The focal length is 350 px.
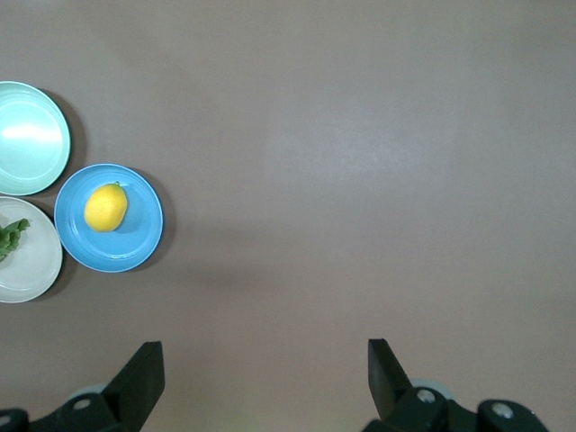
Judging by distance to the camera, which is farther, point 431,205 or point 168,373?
point 168,373

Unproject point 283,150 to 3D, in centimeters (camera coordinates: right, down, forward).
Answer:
(-1.1, -12.0, 62.9)

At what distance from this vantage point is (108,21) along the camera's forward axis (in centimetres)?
60.8

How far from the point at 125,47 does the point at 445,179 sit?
2.031 feet

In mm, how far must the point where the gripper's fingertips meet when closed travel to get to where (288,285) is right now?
498

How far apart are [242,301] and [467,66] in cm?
58.7

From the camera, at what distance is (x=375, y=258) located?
64.8cm

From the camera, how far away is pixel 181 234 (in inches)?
25.60

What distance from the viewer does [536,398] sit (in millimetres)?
674

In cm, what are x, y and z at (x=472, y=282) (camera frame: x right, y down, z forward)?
(34.1, 12.2, 65.0)

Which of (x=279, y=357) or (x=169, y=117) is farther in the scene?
(x=279, y=357)

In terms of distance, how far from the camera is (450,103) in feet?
2.013

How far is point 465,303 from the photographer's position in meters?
0.655

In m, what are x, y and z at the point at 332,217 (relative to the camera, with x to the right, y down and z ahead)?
(0.078, 0.000, 0.641)

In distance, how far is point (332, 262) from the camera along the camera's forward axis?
651mm

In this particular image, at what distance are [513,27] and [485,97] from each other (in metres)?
0.124

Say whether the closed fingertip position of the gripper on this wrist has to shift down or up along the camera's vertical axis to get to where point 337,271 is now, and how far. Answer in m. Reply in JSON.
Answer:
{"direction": "down", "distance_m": 0.041}

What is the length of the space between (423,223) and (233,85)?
1.392 feet

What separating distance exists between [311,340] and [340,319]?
70 millimetres

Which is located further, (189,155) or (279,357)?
(279,357)

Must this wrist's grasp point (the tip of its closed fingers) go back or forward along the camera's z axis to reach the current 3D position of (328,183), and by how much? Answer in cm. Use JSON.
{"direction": "forward", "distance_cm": 47.0}

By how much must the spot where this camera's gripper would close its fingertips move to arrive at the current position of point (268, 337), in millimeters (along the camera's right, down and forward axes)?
(-31, 172, 506)

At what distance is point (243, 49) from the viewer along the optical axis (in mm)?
610

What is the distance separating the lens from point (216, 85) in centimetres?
61.8

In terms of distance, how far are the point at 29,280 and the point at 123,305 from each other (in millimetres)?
182
